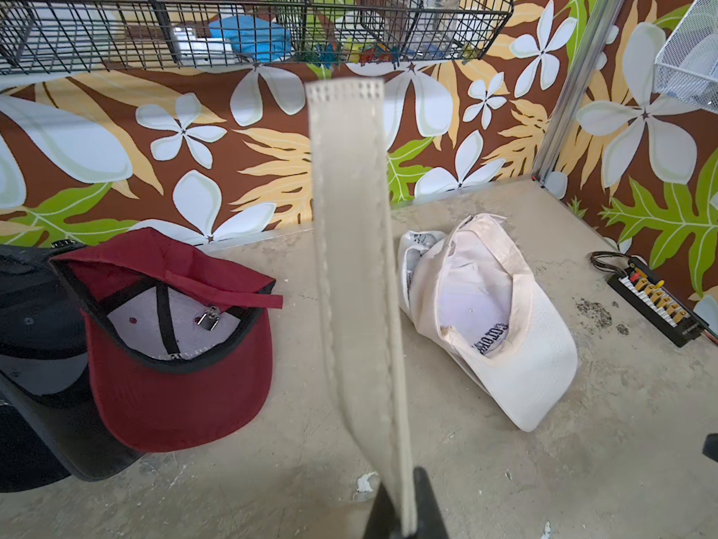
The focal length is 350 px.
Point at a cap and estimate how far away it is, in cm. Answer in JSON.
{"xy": [198, 313], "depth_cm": 46.8}
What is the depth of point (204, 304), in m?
0.449
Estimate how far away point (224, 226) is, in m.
0.585
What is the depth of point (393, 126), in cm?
61.0
